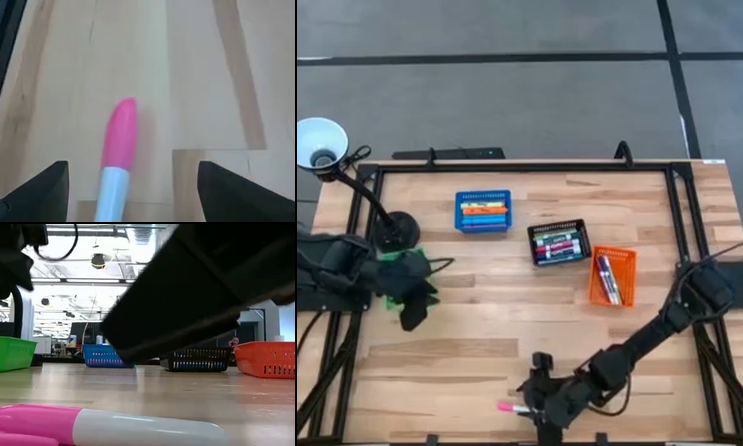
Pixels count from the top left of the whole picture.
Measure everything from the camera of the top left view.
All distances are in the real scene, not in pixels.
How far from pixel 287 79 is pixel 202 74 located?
4.1 cm

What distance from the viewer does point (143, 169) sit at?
141 mm

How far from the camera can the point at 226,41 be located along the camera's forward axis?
17.8 centimetres

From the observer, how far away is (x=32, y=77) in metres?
0.169

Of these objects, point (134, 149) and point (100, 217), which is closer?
point (100, 217)

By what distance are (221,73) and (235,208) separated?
96 mm

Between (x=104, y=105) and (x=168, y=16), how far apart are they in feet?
0.234

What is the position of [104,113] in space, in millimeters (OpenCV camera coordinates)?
(-23, 1, 156)

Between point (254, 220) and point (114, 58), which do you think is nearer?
point (254, 220)

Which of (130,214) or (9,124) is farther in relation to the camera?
(9,124)

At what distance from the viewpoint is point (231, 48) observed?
0.577 feet

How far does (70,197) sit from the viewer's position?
135 millimetres

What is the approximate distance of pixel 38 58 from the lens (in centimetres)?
17.7

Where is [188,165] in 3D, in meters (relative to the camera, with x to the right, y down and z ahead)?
(0.018, 0.025, 0.142)

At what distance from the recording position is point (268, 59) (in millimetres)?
171

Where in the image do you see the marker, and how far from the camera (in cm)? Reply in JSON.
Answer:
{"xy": [118, 151], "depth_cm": 13.5}

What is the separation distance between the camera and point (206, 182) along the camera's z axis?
101mm

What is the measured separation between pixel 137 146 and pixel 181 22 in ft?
0.276
